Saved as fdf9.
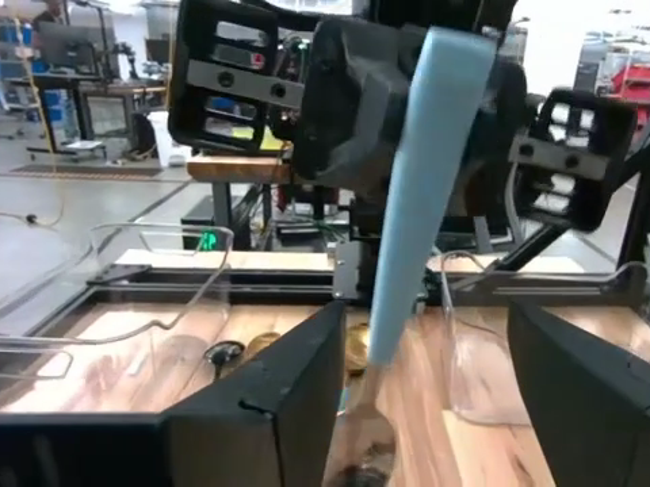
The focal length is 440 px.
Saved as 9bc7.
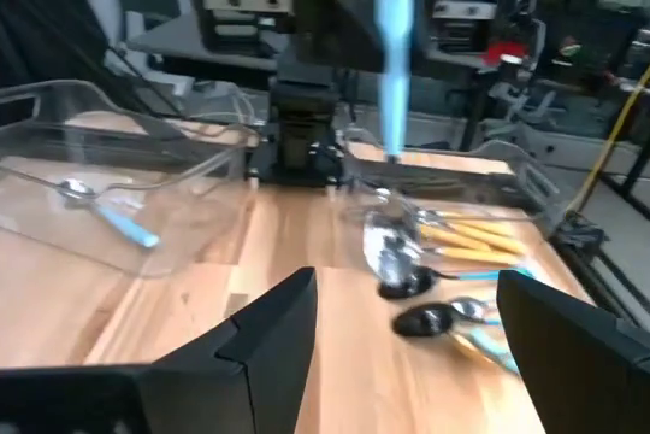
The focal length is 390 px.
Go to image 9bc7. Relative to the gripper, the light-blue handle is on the left.
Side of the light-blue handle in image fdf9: right.
